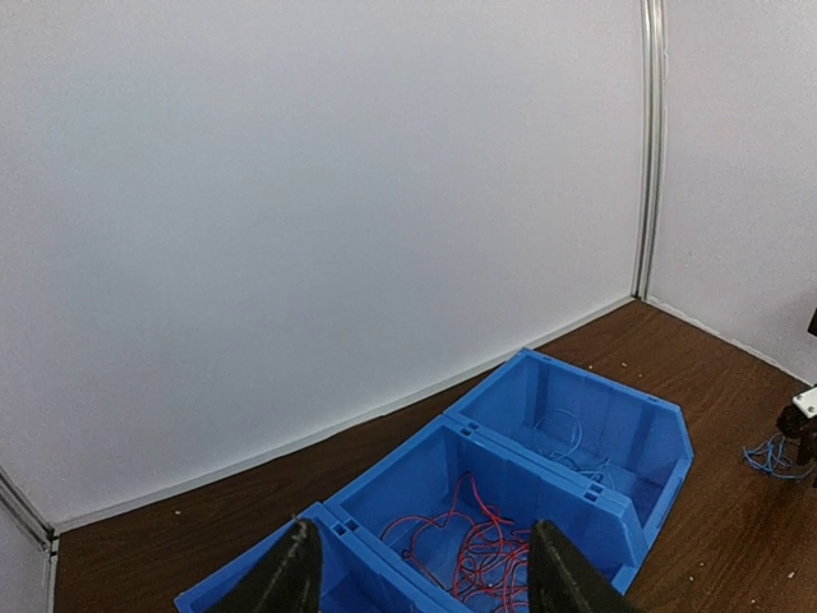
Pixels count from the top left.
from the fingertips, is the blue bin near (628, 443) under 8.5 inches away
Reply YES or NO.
NO.
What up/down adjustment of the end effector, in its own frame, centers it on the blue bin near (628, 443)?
Down by 8.8 inches.
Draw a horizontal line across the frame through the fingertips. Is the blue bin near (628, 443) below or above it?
Above.
